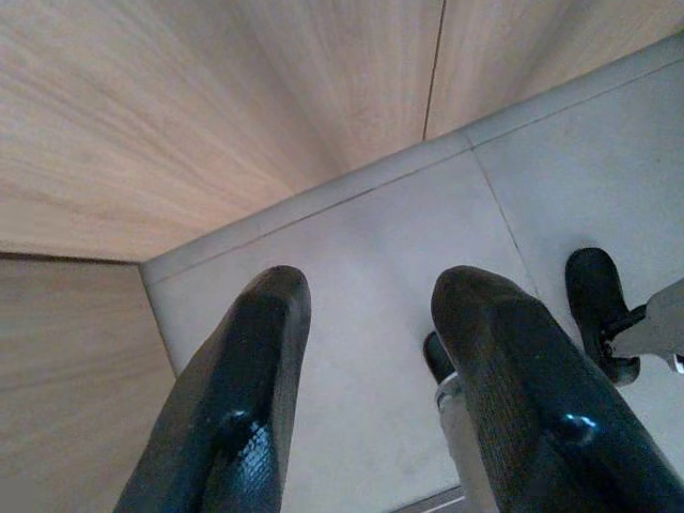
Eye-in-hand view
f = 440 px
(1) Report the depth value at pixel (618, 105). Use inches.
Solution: 24.2 inches
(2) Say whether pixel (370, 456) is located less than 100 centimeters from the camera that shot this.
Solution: yes
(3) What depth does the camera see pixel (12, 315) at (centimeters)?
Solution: 40.0 centimeters
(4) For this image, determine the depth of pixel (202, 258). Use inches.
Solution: 26.0 inches
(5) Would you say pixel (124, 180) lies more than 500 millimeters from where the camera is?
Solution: no
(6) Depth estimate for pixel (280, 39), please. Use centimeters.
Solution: 25.0 centimeters
